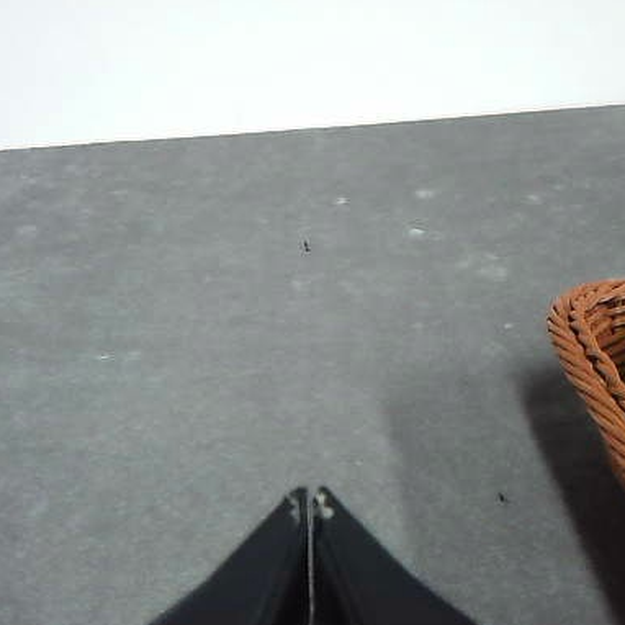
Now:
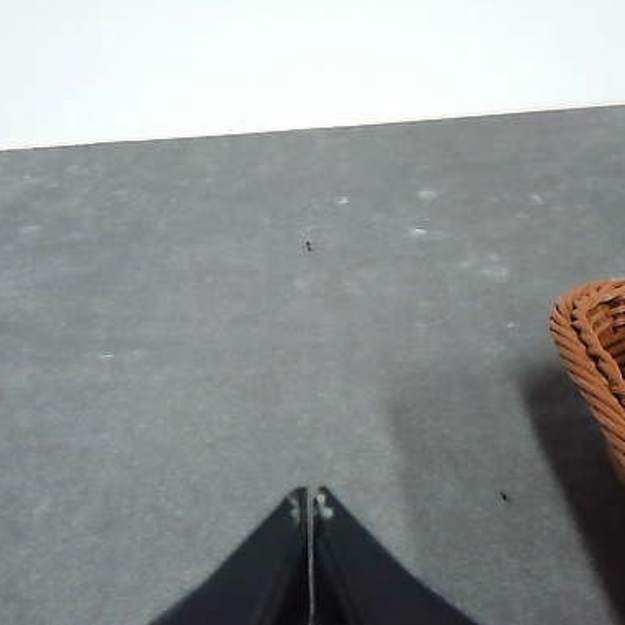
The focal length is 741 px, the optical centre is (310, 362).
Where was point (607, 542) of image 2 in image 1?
[606, 543]
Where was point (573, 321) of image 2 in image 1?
[571, 322]
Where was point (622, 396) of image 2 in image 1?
[620, 398]
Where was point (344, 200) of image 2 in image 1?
[342, 200]
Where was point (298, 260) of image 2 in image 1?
[296, 261]
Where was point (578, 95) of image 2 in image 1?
[576, 95]
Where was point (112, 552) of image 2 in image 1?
[108, 553]
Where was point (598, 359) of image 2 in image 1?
[595, 360]
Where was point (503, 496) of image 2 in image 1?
[501, 497]
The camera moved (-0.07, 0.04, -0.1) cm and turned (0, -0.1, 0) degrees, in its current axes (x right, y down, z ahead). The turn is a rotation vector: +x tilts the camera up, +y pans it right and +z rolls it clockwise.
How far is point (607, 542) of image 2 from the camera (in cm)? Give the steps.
In image 1: (606, 543)
Lens distortion: small
Without the rotation = (606, 543) rotated by (0, 0.1, 0) degrees = (608, 543)
Parallax in x = 608 - 607 = 1 px, too small to triangulate
Estimated depth ~ 27.4 cm
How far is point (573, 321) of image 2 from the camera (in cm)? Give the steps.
In image 1: (571, 322)
Lens distortion: small
Without the rotation = (571, 322) rotated by (0, 0.1, 0) degrees = (572, 322)
Parallax in x = 572 - 573 = -1 px, too small to triangulate
Estimated depth ~ 28.6 cm
